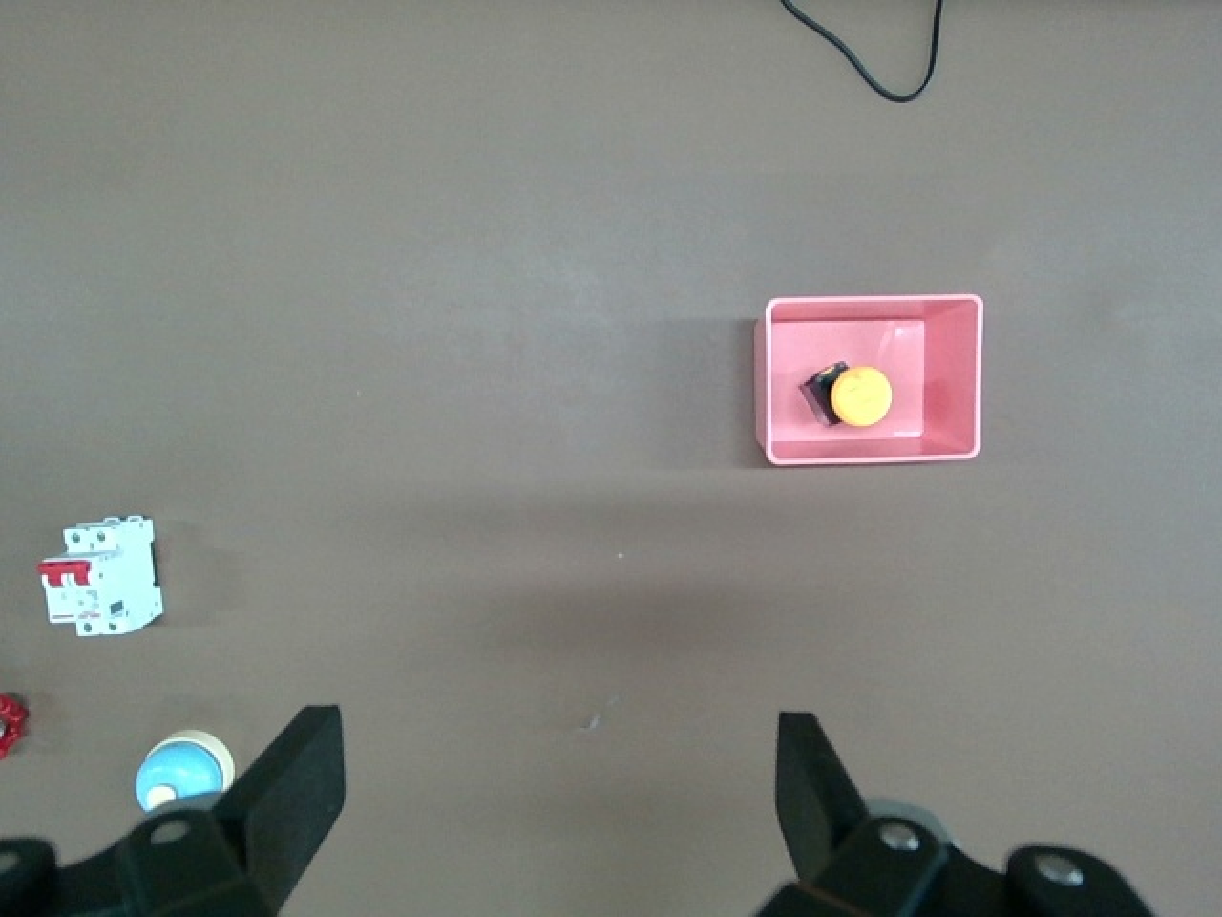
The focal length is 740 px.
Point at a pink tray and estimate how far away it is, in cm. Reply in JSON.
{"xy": [923, 339], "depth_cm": 55.2}
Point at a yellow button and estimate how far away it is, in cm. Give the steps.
Location: (863, 390)
Edges: (831, 397), (890, 397)
Span in pixels = 890 - 831 = 59 px
Physical span ≈ 3.9 cm
Distance = focal length · physical span / span in pixels = 740 · 3.9 / 59 = 48.9 cm
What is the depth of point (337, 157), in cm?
52.8
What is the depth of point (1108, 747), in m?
0.587
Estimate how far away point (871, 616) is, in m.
0.572
